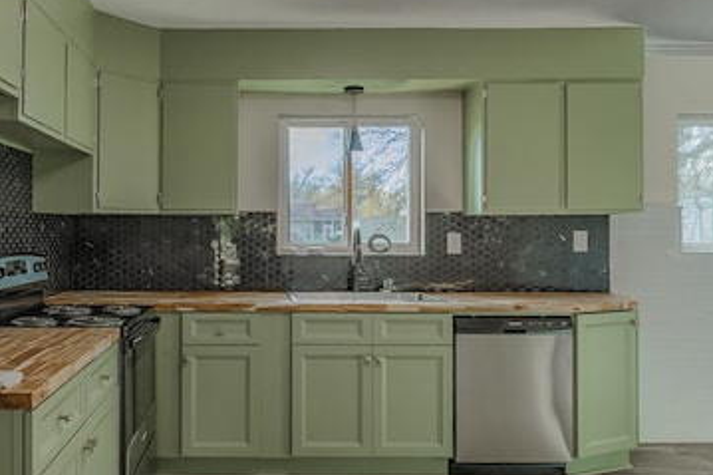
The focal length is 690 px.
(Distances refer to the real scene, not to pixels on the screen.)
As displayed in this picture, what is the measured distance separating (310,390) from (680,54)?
3.04m

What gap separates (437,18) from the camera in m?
3.77

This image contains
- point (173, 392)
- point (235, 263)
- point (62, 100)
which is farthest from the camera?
point (235, 263)

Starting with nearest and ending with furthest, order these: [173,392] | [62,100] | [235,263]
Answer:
[62,100] → [173,392] → [235,263]

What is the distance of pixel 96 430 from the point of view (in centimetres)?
213

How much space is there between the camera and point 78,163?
11.4 ft

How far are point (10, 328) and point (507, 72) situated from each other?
115 inches

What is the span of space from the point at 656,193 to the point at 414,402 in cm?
201

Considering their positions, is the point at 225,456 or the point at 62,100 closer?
the point at 62,100

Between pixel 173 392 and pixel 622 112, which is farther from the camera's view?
pixel 622 112

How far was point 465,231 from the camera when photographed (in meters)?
4.26

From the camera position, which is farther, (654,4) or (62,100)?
(654,4)

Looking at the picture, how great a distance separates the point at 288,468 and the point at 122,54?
2.34 meters

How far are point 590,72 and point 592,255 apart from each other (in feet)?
3.54

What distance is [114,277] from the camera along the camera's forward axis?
12.8ft

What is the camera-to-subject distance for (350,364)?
11.6ft

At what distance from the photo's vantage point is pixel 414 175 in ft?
14.0

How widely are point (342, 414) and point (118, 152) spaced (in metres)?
1.82

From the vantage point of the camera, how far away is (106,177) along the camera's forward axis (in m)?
3.55

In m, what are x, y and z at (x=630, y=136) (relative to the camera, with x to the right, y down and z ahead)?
(1.49, -0.57, 4.08)

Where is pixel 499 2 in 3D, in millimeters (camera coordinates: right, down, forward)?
(697, -1172, 3552)

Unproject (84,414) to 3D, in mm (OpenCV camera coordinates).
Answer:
(-817, 533, 1985)

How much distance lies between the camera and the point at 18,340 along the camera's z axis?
2194 mm
